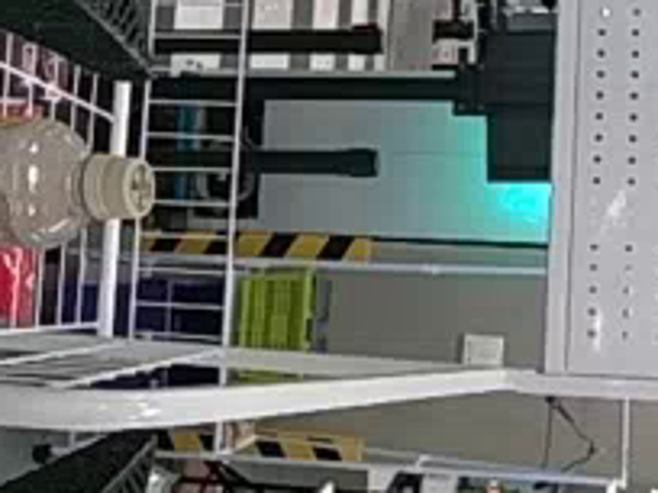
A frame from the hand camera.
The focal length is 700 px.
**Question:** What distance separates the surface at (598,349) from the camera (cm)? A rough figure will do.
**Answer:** roughly 47 cm

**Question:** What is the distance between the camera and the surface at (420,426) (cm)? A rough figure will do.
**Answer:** roughly 213 cm

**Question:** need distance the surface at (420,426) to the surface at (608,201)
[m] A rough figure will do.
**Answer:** roughly 1.75 m

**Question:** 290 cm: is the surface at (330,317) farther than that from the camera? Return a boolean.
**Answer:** false

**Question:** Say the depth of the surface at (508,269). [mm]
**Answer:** roughly 1870 mm

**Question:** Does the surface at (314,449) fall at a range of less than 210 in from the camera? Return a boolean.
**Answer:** true

